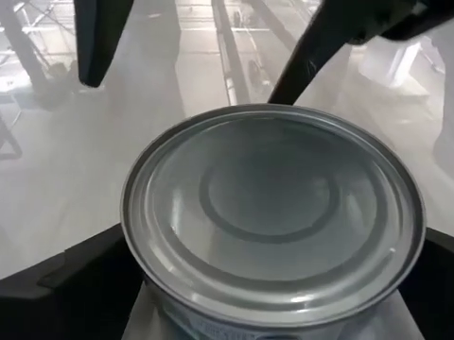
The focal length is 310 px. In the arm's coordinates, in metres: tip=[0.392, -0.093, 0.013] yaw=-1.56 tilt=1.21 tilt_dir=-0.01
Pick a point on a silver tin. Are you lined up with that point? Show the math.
Silver tin: pixel (273, 212)
Where the gripper would land if lowered straight down: (267, 226)
Error right in the picture ≈ -0.002 m
Error up in the picture ≈ -0.013 m (measured parallel to the ground, though from here the point appears above the landing spot)
Picture right, in the arm's axes = (cos(yaw), sin(yaw)) = (cos(-1.56), sin(-1.56)) = (0.011, -1.000)
Picture up, in the arm's axes = (-sin(yaw), cos(yaw)) = (1.000, 0.011)
Move = error right · picture right + error up · picture up = -0.002 · (0.011, -1.000) + (-0.013) · (1.000, 0.011) = (-0.013, 0.002) m
Goal = tip + move = (0.392, -0.093) + (-0.013, 0.002) = (0.379, -0.091) m
Distance to move = √((-0.013)² + 0.002²) = 0.013 m
Lined up (within 0.02 m)? 0.013 < 0.02, so yes
